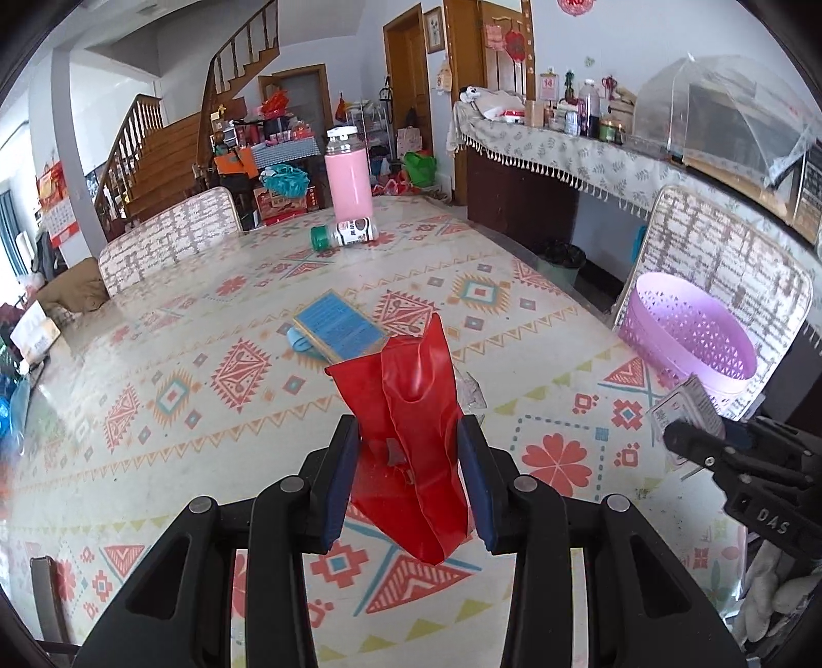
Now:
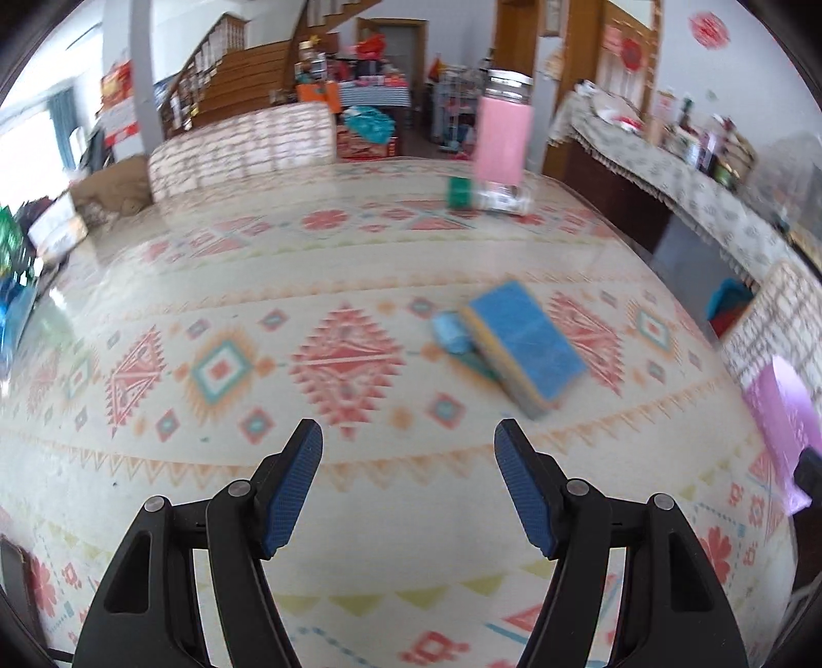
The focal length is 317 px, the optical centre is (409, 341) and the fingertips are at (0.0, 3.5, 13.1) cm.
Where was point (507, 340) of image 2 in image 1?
[320, 333]
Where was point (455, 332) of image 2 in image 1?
[297, 337]
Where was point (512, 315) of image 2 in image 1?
[327, 316]
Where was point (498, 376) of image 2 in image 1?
[324, 357]
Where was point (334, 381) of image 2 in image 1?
[233, 384]
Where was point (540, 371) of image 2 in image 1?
[344, 345]
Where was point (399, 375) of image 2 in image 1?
[268, 372]
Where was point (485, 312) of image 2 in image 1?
[307, 319]
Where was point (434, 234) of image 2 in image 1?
[303, 276]
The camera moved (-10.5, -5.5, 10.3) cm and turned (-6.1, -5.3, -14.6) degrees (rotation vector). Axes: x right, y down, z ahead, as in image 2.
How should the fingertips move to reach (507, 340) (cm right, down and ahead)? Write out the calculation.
Match in image 1: (320, 333)
Lens distortion: small
Corrected for the turn = (320, 333) rotated by (6.1, 5.3, 14.6) degrees = (359, 281)
Parallax in x = 359 - 507 = -148 px
Pixels from centre = 359 - 409 = -50 px
Depth = (focal length * move right - pixels from centre * move ahead) / parallax = (317 * (-10.5) - (-50) * 10.3) / (-148) = (-3328.5 - (-515)) / (-148) = -2813.5 / (-148) = 19.0 cm
Right of the camera ≈ 6.1 cm
Down from the camera ≈ -0.1 cm
From the fingertips = (right, down, depth) - fingertips = (6.1, -0.1, 19.0) - (0.0, 3.5, 13.1) = (6.1, -3.6, 5.9) cm
Between the fingers? no
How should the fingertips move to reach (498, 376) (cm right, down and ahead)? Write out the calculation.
Match in image 1: (324, 357)
Lens distortion: small
Corrected for the turn = (324, 357) rotated by (6.1, 5.3, 14.6) degrees = (357, 306)
Parallax in x = 357 - 498 = -141 px
Pixels from centre = 357 - 409 = -52 px
Depth = (focal length * move right - pixels from centre * move ahead) / parallax = (317 * (-10.5) - (-52) * 10.3) / (-141) = (-3328.5 - (-535.6)) / (-141) = -2792.9 / (-141) = 19.8 cm
Right of the camera ≈ 5.7 cm
Down from the camera ≈ 2.3 cm
From the fingertips = (right, down, depth) - fingertips = (5.7, 2.3, 19.8) - (0.0, 3.5, 13.1) = (5.7, -1.2, 6.7) cm
Between the fingers? no
